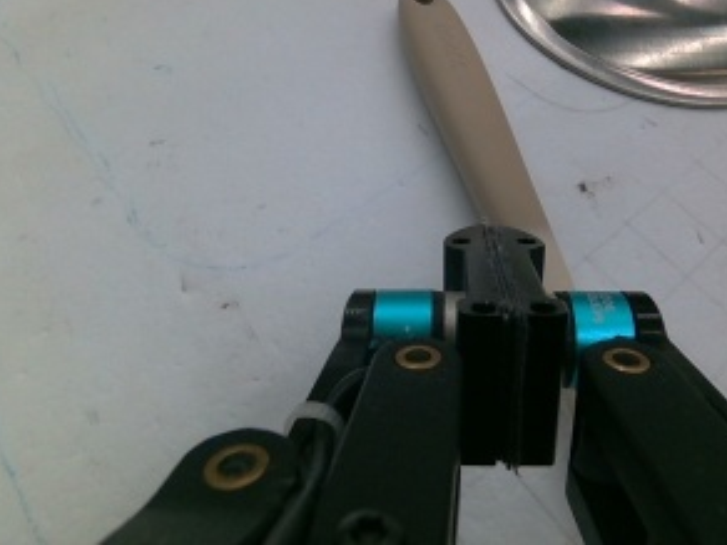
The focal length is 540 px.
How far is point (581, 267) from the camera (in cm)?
16.2
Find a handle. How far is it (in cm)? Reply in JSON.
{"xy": [451, 78], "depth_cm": 18.0}
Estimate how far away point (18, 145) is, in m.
0.171
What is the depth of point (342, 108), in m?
0.188
